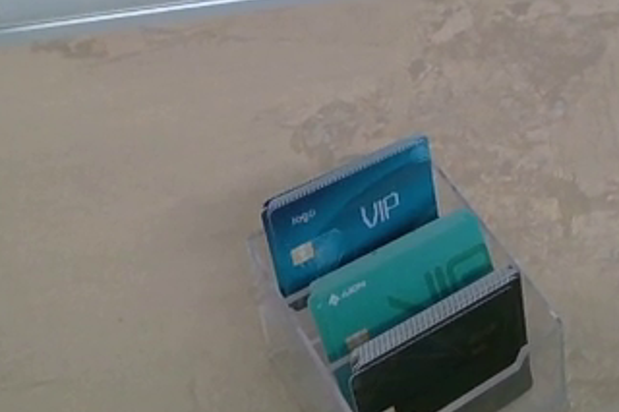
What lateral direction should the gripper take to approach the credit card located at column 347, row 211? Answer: right
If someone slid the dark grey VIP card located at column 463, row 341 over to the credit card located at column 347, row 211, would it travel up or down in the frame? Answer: up
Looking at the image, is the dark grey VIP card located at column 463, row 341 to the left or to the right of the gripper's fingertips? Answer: right
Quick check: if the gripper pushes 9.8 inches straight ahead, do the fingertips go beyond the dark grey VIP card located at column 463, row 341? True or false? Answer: true
